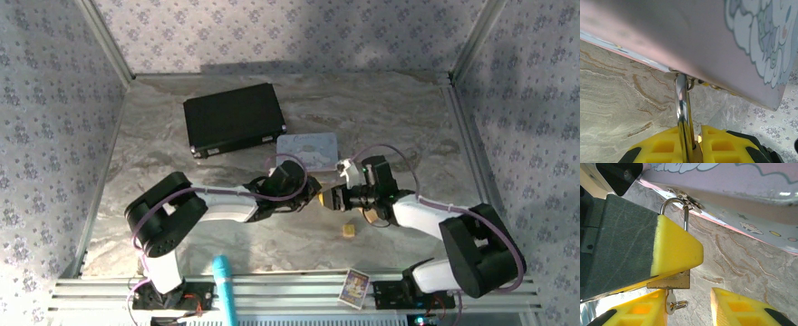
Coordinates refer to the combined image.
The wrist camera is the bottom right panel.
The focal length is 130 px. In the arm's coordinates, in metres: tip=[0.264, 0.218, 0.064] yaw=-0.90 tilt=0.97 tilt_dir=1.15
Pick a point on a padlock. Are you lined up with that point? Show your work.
Padlock: pixel (669, 282)
Spot straight below the gripper: (690, 294)
Error right in the picture ≈ -0.007 m
Error up in the picture ≈ 0.007 m
Picture right, in the arm's axes = (cos(yaw), sin(yaw)) = (cos(-0.90), sin(-0.90)) = (0.622, -0.783)
Picture up, in the arm's axes = (-sin(yaw), cos(yaw)) = (0.783, 0.622)
Move = error right * picture right + error up * picture up = -0.007 * (0.622, -0.783) + 0.007 * (0.783, 0.622) = (0.001, 0.010) m
Goal = tip + move = (0.264, 0.218) + (0.001, 0.010) = (0.265, 0.228) m
Distance to move = sqrt(0.001^2 + 0.010^2) = 0.010 m
Lined up (within 0.02 m)? 0.010 < 0.02, so yes
